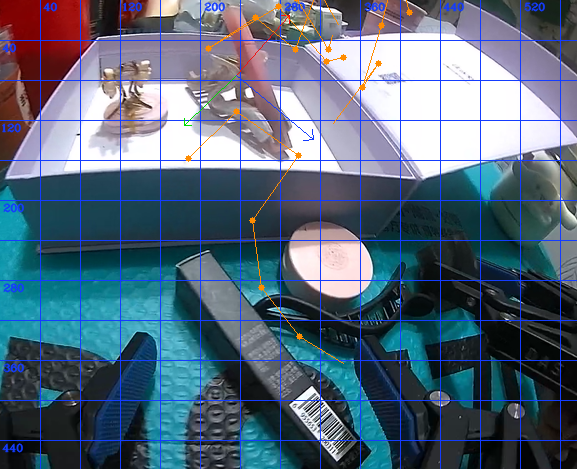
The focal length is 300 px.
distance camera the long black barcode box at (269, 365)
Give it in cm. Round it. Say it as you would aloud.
Eleven centimetres

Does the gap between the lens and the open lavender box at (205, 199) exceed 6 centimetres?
Yes

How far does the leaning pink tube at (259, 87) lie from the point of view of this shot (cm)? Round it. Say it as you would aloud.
Twenty-one centimetres

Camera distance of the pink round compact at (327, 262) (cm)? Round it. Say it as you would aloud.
Sixteen centimetres

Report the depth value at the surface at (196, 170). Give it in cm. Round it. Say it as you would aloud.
Twelve centimetres

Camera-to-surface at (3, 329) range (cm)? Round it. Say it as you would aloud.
Nine centimetres

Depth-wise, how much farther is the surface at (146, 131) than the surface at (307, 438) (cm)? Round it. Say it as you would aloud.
Eleven centimetres

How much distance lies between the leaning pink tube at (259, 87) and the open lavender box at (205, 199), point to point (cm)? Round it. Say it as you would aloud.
Twelve centimetres

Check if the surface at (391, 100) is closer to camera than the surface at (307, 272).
No

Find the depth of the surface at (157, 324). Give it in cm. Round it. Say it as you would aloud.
Thirteen centimetres

